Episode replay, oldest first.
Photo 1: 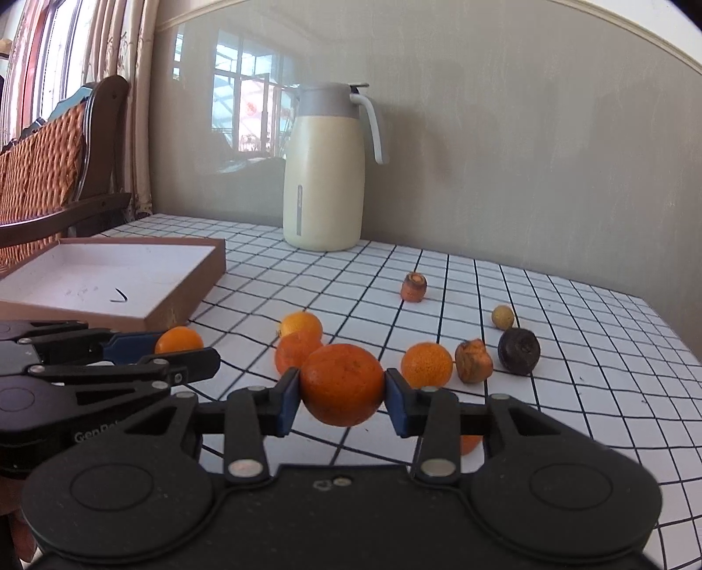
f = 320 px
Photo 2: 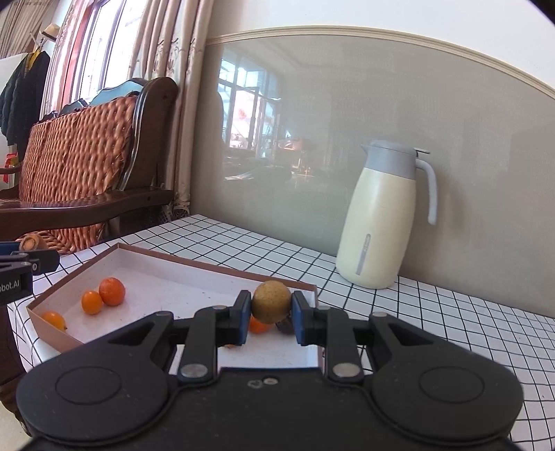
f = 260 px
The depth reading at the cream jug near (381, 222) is 0.421 m.
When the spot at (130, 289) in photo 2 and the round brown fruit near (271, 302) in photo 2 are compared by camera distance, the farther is the spot at (130, 289) in photo 2.
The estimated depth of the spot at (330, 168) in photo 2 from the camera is 0.579 m.
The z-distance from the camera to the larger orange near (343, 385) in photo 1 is 0.118 m.
